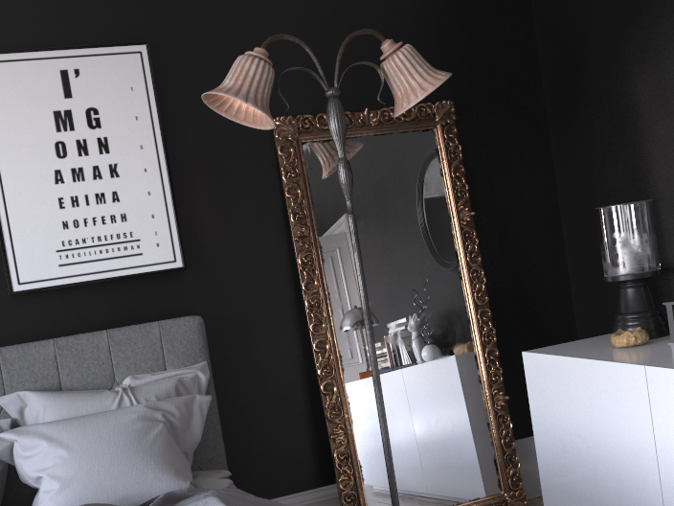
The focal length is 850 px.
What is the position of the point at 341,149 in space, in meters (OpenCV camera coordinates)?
(0.02, -0.44, 3.66)

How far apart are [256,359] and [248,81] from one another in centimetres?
141

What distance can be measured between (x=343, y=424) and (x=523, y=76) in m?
2.14

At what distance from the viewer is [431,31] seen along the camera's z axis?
14.9ft

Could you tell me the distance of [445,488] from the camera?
424 centimetres

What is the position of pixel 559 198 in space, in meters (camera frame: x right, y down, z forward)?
(1.24, -0.30, 4.73)

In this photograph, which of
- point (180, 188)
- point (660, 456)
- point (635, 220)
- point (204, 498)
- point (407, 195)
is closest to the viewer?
point (204, 498)

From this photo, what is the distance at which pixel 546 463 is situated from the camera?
3945mm

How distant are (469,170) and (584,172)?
60cm

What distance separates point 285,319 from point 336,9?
1.60 m

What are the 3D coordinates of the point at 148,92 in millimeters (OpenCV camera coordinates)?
(-880, -748, 4058)

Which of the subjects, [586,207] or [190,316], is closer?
[190,316]

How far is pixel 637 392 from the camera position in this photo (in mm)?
3208

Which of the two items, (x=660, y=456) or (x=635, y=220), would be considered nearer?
(x=660, y=456)

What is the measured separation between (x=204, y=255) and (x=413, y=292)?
3.50 feet

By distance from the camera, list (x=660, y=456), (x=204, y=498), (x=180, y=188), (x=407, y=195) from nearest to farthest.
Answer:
(x=204, y=498) < (x=660, y=456) < (x=180, y=188) < (x=407, y=195)

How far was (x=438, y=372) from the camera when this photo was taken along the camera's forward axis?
4.31 m

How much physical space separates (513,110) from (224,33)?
5.27 feet

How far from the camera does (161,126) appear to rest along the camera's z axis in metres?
4.06

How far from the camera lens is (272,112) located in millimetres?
4280

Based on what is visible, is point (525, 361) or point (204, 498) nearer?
point (204, 498)

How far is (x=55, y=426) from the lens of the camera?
334 cm

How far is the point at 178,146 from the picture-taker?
13.6ft
